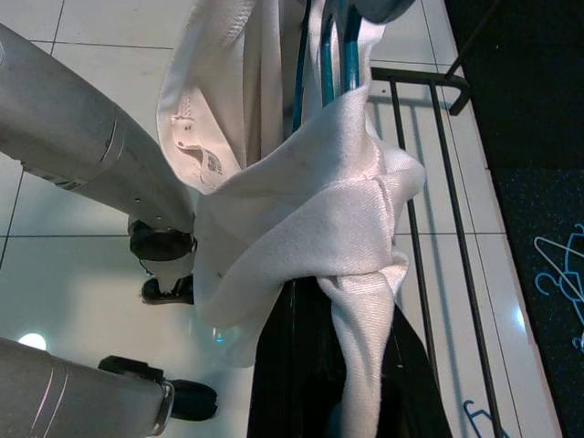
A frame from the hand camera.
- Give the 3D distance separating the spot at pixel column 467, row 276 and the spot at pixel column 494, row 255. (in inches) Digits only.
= 7.9
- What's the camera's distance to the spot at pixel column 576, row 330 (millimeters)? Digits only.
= 867
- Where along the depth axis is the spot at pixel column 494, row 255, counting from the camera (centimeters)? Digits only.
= 92.3
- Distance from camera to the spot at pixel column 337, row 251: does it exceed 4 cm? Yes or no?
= yes
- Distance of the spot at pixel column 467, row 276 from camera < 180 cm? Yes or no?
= yes
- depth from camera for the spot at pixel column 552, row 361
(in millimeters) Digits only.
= 840
